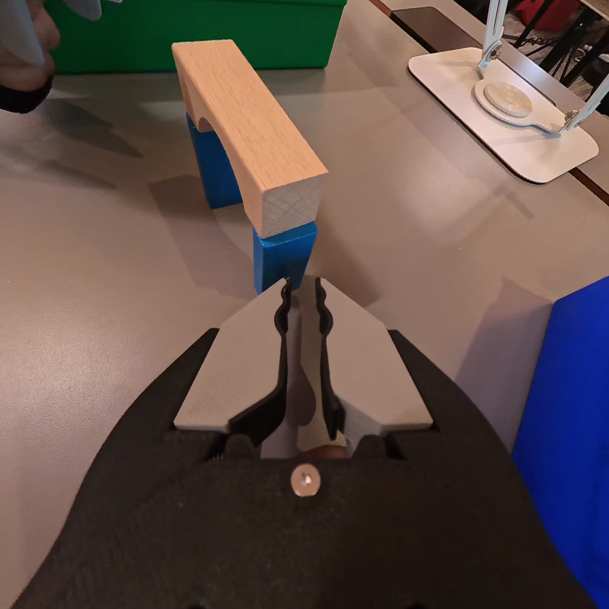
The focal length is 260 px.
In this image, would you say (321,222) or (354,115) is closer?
(321,222)

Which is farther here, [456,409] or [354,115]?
[354,115]

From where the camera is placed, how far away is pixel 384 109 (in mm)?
278

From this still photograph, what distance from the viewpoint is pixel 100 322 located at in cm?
14.8

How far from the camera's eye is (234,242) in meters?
0.18

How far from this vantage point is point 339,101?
0.27 metres

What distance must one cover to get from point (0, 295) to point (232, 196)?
0.15m

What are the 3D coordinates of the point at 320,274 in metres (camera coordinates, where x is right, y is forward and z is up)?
(0.011, 0.186, 0.022)

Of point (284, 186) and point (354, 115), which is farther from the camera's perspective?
point (354, 115)

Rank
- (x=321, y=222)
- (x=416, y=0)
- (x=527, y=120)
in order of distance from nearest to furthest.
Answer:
1. (x=321, y=222)
2. (x=527, y=120)
3. (x=416, y=0)

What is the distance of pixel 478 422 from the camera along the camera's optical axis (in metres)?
0.06

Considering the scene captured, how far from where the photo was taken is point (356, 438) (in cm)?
7.1

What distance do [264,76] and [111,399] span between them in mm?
319

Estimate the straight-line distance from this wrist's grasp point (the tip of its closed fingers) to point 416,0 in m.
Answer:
0.56

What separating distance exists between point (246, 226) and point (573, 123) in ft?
1.27

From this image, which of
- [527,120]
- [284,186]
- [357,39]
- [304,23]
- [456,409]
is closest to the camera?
[456,409]

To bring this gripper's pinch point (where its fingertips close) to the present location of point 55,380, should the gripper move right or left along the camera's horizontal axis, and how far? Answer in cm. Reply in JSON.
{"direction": "left", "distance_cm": 13.0}

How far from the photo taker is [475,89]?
1.019 feet

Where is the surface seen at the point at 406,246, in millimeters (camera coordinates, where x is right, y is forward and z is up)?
(84, 210, 47)

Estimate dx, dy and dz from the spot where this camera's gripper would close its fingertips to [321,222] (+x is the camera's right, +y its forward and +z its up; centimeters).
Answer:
(1.4, 5.2, 5.2)

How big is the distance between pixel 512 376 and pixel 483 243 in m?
0.12

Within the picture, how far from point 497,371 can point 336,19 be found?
34.7cm

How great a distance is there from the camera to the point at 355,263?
19.5 centimetres

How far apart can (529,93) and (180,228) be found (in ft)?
1.55

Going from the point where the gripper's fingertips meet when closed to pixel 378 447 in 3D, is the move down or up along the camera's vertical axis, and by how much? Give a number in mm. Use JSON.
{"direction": "down", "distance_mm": 47}

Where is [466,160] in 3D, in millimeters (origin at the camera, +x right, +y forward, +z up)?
(170, 268, 150)

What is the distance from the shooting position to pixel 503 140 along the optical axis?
0.943 ft
